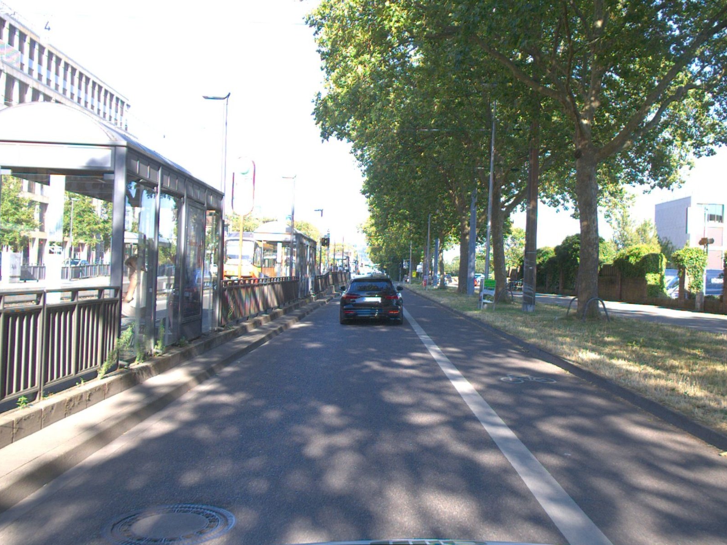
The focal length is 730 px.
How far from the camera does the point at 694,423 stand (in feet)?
23.5

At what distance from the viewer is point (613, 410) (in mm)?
8126

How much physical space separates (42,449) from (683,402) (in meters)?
6.33

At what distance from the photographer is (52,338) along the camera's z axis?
22.5ft

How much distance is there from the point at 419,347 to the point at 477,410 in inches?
270

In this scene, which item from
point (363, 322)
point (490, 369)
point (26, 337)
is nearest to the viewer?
point (26, 337)

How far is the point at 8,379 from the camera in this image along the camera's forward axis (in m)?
6.10

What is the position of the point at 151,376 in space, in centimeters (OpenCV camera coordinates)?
(-269, 126, 943)

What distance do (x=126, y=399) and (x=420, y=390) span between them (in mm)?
3613

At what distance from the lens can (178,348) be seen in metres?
11.2

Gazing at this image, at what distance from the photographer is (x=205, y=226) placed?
41.8 ft

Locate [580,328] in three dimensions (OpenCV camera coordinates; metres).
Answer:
(5.69, 1.39, 19.10)

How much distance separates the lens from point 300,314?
23.9 meters

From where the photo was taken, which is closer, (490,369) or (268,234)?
(490,369)

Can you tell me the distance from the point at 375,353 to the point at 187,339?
3.76m

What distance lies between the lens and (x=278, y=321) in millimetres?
20283

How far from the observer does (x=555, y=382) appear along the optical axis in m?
10.1

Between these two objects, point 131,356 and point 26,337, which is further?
point 131,356

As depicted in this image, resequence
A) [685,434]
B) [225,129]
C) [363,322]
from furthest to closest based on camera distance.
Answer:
[363,322], [225,129], [685,434]

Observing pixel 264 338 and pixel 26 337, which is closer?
pixel 26 337

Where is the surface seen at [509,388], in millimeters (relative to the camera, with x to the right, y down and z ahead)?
(1935, 1468, 9667)

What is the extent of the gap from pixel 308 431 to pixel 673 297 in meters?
34.2

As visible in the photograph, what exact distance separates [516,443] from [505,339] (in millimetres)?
10290
